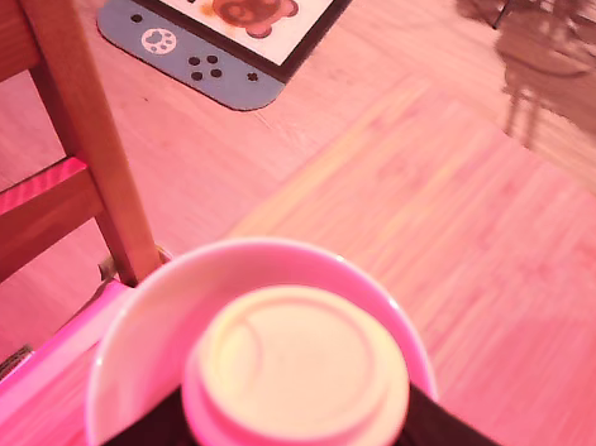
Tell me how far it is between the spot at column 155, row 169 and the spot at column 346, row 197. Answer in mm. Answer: 927 millimetres
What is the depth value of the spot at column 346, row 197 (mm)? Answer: 258 millimetres
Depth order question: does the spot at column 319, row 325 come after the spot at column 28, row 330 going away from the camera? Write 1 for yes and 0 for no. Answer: 0
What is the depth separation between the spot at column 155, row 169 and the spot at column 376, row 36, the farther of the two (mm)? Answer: 275 millimetres
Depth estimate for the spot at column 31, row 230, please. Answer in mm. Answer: 368 millimetres
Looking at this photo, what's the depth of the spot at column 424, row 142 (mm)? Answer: 281 millimetres
